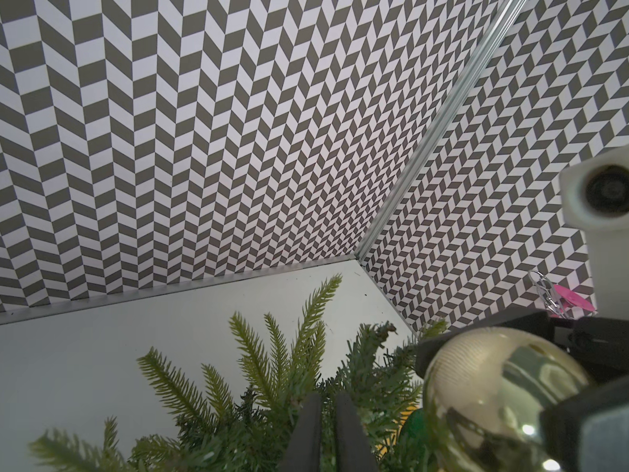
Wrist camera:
the surface at [218, 308] depth from viewpoint (centimetres):
57.2
the surface at [465, 115] distance from viewpoint (centimetres):
66.3
the surface at [144, 154] distance from lens (centimetres):
37.6
3D distance between the surface at [510, 255] and the surface at [144, 154] (centimetres):
75.2
the surface at [199, 269] z distance from camera (centimetres):
57.1
